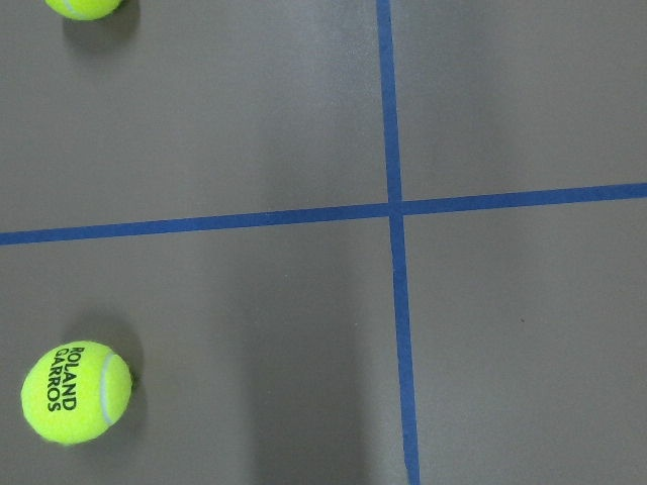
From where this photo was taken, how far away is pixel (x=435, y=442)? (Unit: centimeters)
33.0 centimeters
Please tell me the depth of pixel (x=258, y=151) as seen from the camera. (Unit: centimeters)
35.6 centimeters
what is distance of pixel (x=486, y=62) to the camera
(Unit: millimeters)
334 millimeters
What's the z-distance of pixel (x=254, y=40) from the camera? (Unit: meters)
0.360 meters
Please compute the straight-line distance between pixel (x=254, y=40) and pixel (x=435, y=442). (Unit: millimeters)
327 millimeters
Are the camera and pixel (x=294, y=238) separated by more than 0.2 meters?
yes
